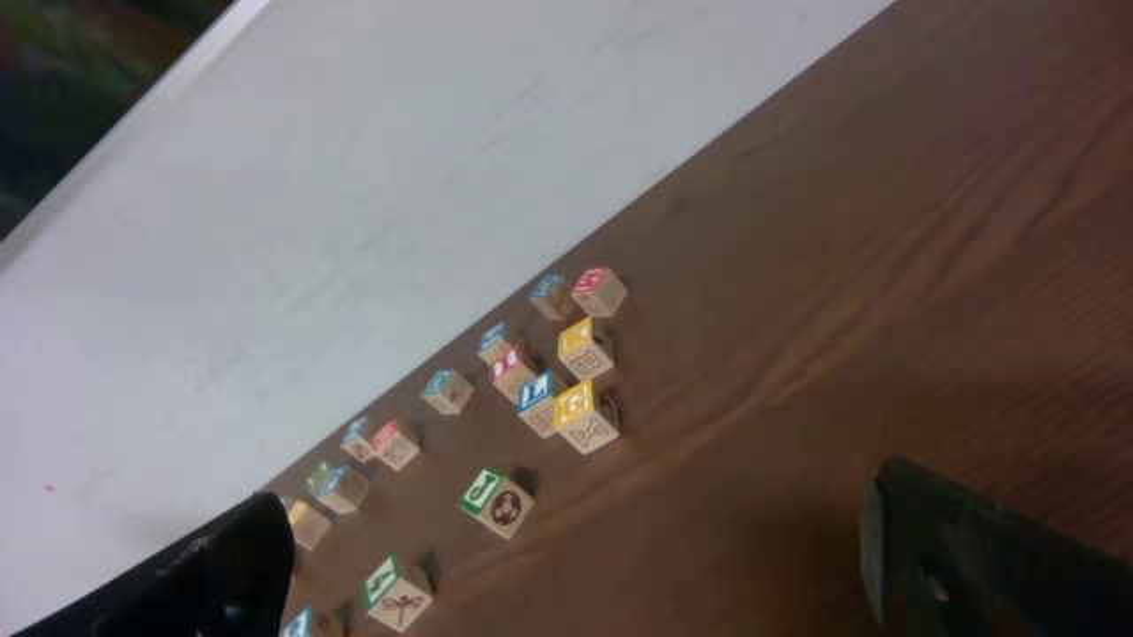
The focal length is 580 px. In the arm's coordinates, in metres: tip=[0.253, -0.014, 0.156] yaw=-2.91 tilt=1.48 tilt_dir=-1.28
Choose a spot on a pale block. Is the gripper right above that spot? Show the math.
Pale block: pixel (599, 292)
Spot straight below the gripper: below the picture
Offset right in the picture ≈ -0.060 m
Offset up in the picture ≈ 0.345 m
Picture right, in the arm's axes = (cos(yaw), sin(yaw)) = (cos(-2.91), sin(-2.91)) = (-0.973, -0.230)
Picture up, in the arm's axes = (-sin(yaw), cos(yaw)) = (0.230, -0.973)
Move = offset right × picture right + offset up × picture up = -0.060 × (-0.973, -0.230) + 0.345 × (0.230, -0.973) = (0.138, -0.322) m
New position = tip + move = (0.253, -0.014) + (0.138, -0.322) = (0.391, -0.336) m
Distance to move = √(0.138² + (-0.322)²) = 0.350 m
Lined up (within 0.02 m)? 0.350 ≥ 0.02, so no
